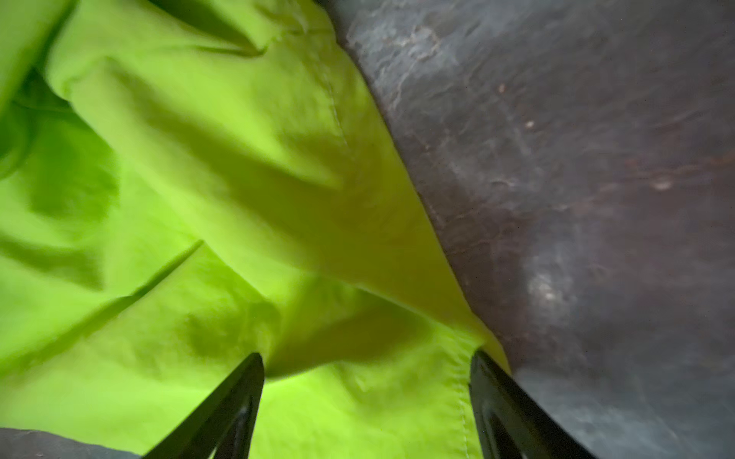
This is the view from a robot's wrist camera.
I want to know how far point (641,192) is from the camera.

Somewhere near 7.9 cm.

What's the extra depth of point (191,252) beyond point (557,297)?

The gap is 3.2 cm.

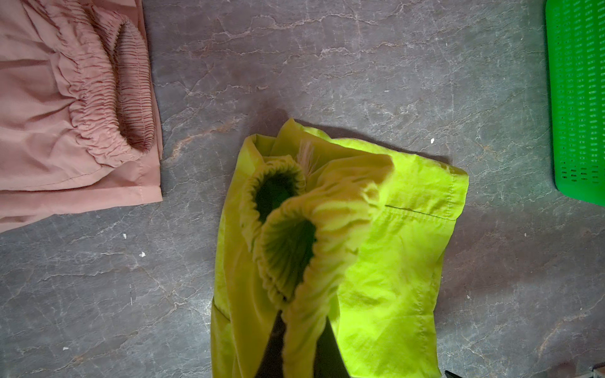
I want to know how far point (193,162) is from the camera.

Somewhere near 26.3 cm.

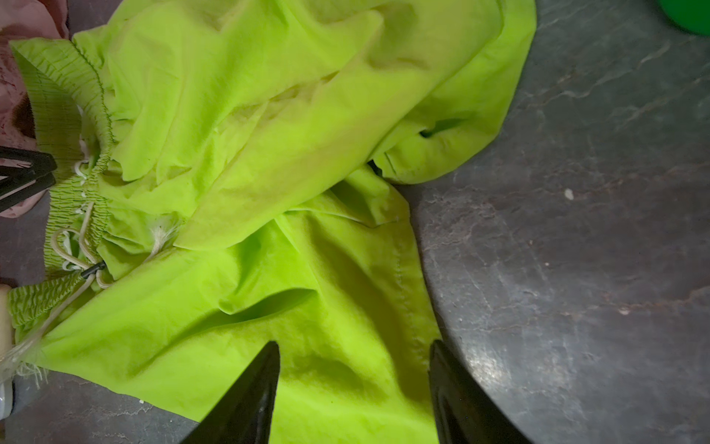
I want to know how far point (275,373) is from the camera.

Somewhere near 9.1 cm.

